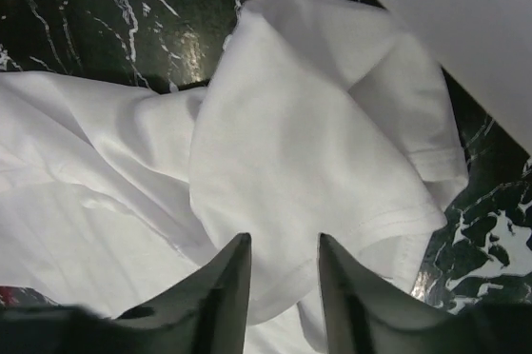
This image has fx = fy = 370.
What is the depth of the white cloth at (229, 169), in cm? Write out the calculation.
Real size ≈ 25.3 cm
Edges: (43, 73), (418, 268)
Size in the image = √((418 − 43)² + (268 − 73)²) = 423 px
Distance from the camera = focal length × real size ÷ size in the image = 370 × 25.3 ÷ 423 = 22.1 cm
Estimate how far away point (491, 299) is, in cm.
20.2
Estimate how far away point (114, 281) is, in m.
0.359
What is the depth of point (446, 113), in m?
0.154
